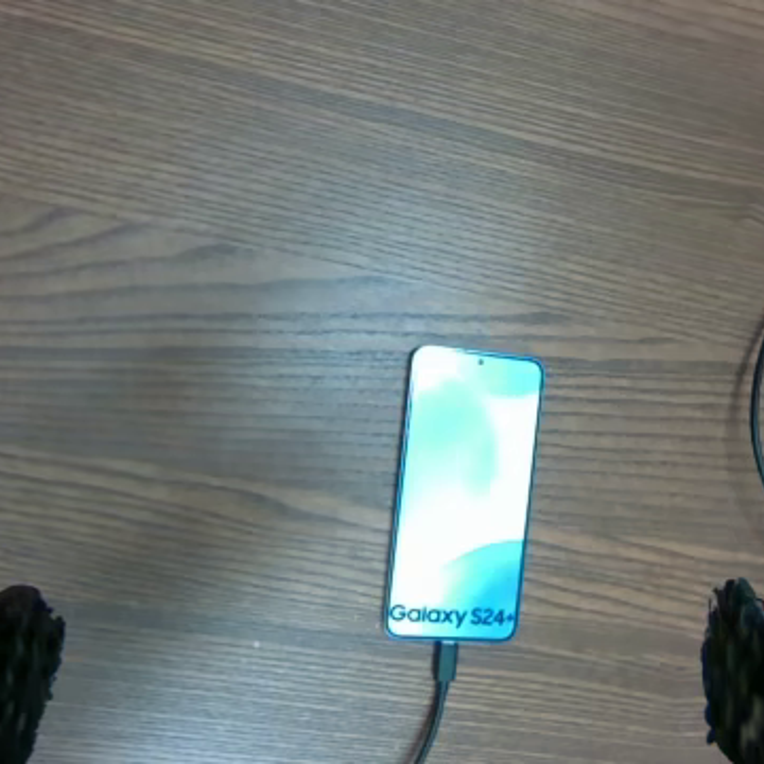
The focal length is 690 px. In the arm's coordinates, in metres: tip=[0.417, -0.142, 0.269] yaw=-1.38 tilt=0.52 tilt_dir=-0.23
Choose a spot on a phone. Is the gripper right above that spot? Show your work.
Phone: at (470, 425)
Spot straight below the gripper: (270, 452)
Gap right in the image ≈ 0.107 m
Gap up in the image ≈ 0.014 m
Image right, in the arm's axes = (cos(yaw), sin(yaw)) = (cos(-1.38), sin(-1.38)) = (0.190, -0.982)
Image up, in the arm's axes = (-sin(yaw), cos(yaw)) = (0.982, 0.190)
Move = gap right * image right + gap up * image up = 0.107 * (0.190, -0.982) + 0.014 * (0.982, 0.190) = (0.034, -0.102) m
Goal = tip + move = (0.417, -0.142) + (0.034, -0.102) = (0.451, -0.244) m
Length of the move = sqrt(0.034^2 + (-0.102)^2) = 0.108 m
Lined up (within 0.02 m)? 0.108 >= 0.02, so no
